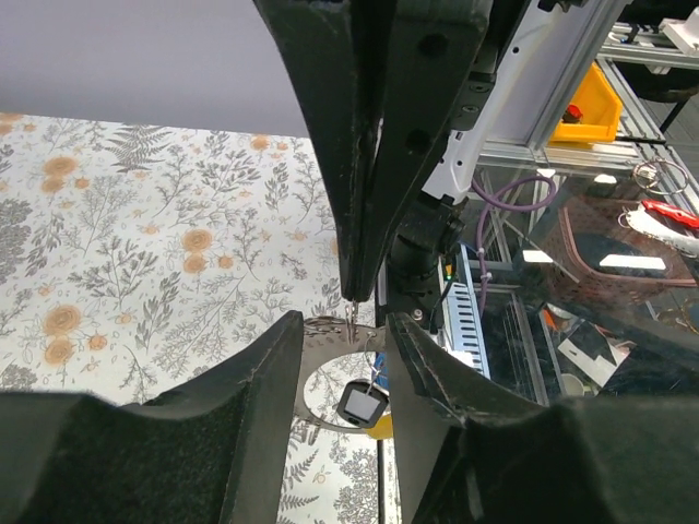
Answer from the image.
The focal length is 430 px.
how about the surface at (x=86, y=80), is it farther than 100 cm from the camera
Yes or no? No.
What depth would a depth sensor at the camera report for the surface at (x=194, y=248)? 57.0 cm.
Determine the distance from the surface at (x=194, y=248) to the surface at (x=31, y=214). 23.5 cm.
Does the gap between the lens and the surface at (x=500, y=301) exceed 100 cm? Yes or no? No.
How far off is the surface at (x=255, y=389) from whoever took this picture? 8.0 cm.
Am I right that the surface at (x=143, y=157) is closer to the camera than the surface at (x=389, y=501), or not? Yes or no? No.
